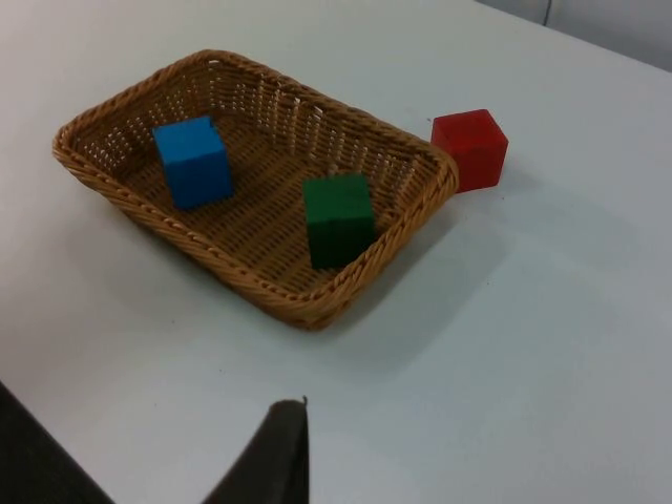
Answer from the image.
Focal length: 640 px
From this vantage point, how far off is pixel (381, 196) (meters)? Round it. Roughly 0.54 meters.
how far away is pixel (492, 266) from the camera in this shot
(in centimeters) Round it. Somewhere near 51 centimeters.
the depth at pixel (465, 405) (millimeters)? Maybe 424 millimeters.
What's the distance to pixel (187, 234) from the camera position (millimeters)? Roughly 449 millimeters.
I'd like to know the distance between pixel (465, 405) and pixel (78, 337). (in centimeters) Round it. Close to 28 centimeters.
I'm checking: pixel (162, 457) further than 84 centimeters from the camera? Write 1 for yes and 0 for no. 0
